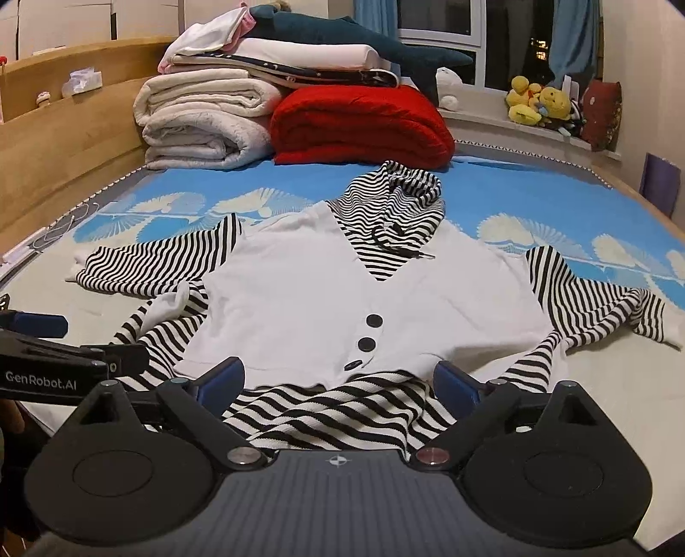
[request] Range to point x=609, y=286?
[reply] 41.3 centimetres
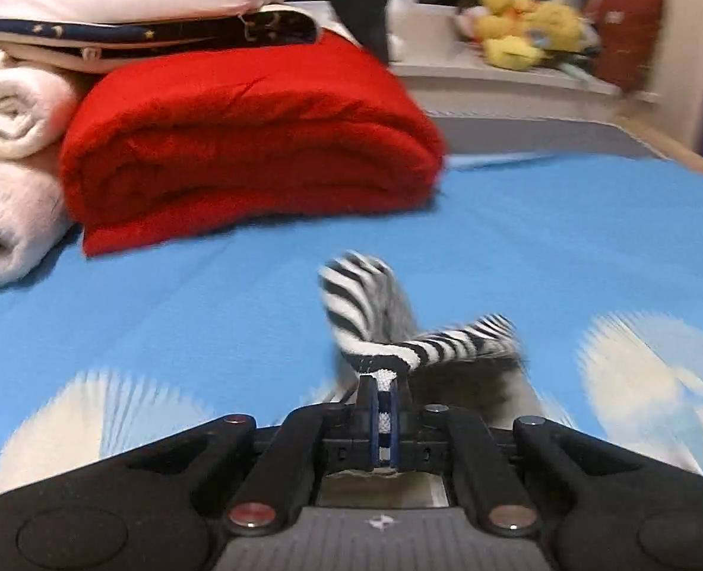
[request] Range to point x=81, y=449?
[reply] 33.7 centimetres
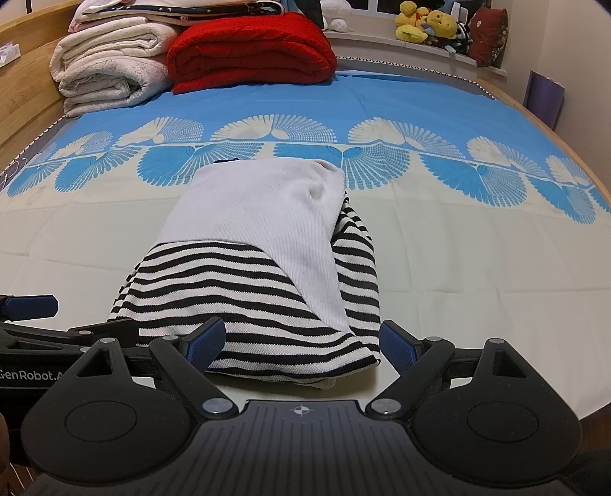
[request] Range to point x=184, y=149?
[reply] 54.7 centimetres
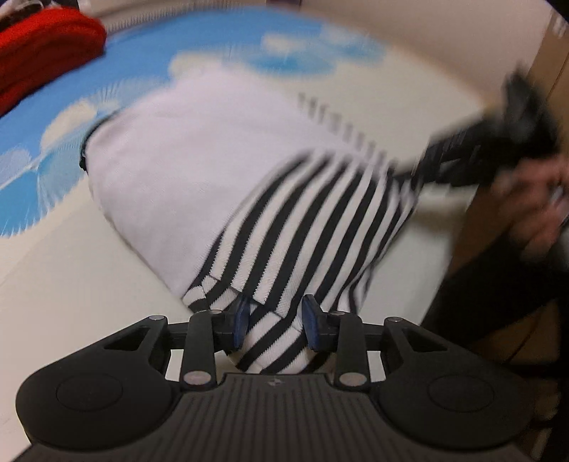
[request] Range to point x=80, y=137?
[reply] 27.8 centimetres
